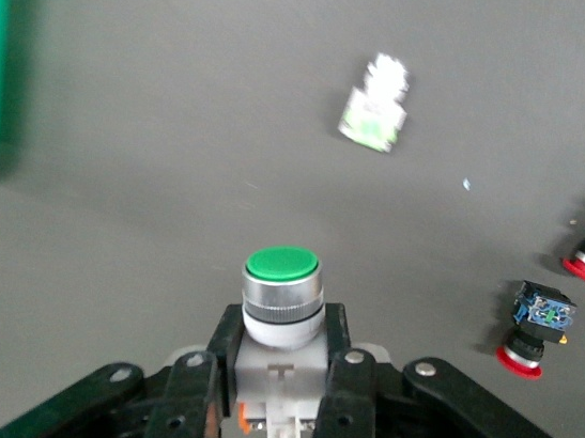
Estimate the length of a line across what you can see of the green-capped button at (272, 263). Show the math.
Real span ≈ 2.4 cm
Opposite edges: (246, 263), (317, 263)
Span in the image = 317 - 246 = 71 px
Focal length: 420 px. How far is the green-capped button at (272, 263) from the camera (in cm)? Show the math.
Distance = focal length × real span / span in the image = 420 × 2.4 / 71 = 14.2 cm
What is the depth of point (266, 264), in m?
0.137
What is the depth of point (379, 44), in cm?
31.2
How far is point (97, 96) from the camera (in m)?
0.339
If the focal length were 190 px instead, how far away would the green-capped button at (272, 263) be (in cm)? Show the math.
Distance = focal length × real span / span in the image = 190 × 2.4 / 71 = 6.4 cm
